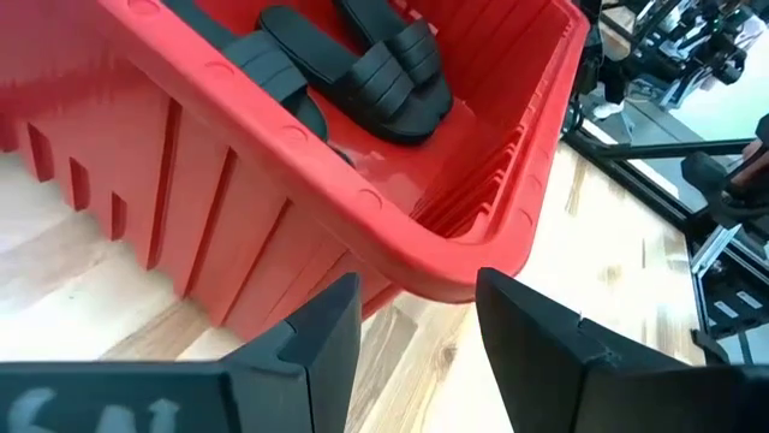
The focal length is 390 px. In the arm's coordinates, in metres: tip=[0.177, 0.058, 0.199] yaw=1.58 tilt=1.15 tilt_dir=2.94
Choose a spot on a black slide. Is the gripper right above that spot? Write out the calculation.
Black slide: at (364, 83)
Where the gripper would land: below the picture
Gap right in the picture ≈ 0.022 m
Gap up in the picture ≈ 0.371 m
Picture right, in the arm's axes = (cos(yaw), sin(yaw)) = (cos(1.58), sin(1.58)) = (-0.009, 1.000)
Picture up, in the arm's axes = (-sin(yaw), cos(yaw)) = (-1.000, -0.009)
Move = gap right × picture right + gap up × picture up = 0.022 × (-0.009, 1.000) + 0.371 × (-1.000, -0.009) = (-0.371, 0.019) m
Goal = tip + move = (0.177, 0.058) + (-0.371, 0.019) = (-0.194, 0.077) m
Distance to move = √((-0.371)² + 0.019²) = 0.371 m
Lined up (within 0.02 m)? 0.371 ≥ 0.02, so no
